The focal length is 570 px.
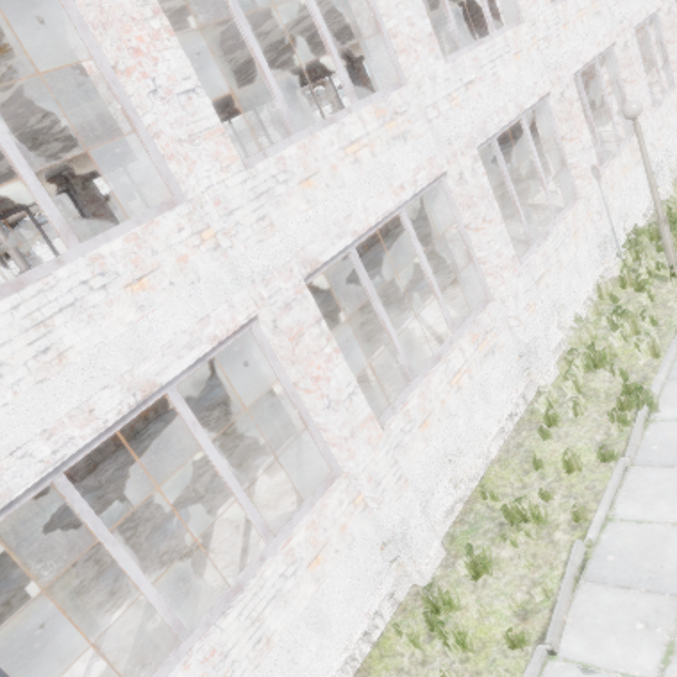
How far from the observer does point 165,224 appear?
18.1 feet

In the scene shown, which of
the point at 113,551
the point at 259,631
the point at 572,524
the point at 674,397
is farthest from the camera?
the point at 674,397

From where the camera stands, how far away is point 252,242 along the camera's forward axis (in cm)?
598

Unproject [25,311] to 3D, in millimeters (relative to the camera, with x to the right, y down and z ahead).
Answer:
(-2497, -196, 4488)

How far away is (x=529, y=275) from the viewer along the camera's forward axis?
10.6m

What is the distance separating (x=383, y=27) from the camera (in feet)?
28.3

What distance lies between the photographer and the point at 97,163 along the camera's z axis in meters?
16.1

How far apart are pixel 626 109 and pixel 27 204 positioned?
1340cm

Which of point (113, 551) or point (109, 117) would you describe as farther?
point (109, 117)

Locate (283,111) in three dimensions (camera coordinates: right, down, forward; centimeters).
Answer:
(-67, -258, 702)

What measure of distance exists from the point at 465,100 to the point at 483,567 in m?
7.13

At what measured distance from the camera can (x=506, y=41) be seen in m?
11.0

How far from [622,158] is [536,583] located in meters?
11.7

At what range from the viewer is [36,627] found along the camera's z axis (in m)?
8.21

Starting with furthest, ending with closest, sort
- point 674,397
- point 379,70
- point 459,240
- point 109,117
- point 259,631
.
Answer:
point 109,117 > point 459,240 > point 379,70 > point 674,397 > point 259,631

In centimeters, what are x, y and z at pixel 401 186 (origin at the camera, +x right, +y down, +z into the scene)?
(83, -202, 823)

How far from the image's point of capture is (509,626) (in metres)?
6.02

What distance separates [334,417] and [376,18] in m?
5.70

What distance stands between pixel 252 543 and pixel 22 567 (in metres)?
6.27

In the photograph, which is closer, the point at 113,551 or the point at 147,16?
the point at 113,551

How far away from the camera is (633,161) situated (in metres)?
15.1

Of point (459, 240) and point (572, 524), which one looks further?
point (459, 240)

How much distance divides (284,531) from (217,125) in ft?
13.9
